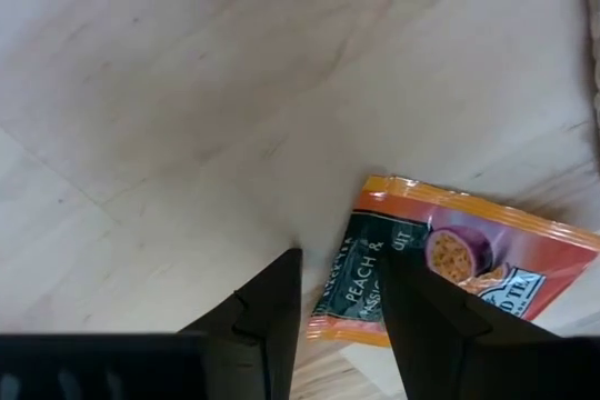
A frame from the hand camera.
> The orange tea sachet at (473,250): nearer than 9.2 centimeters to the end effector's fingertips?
Yes
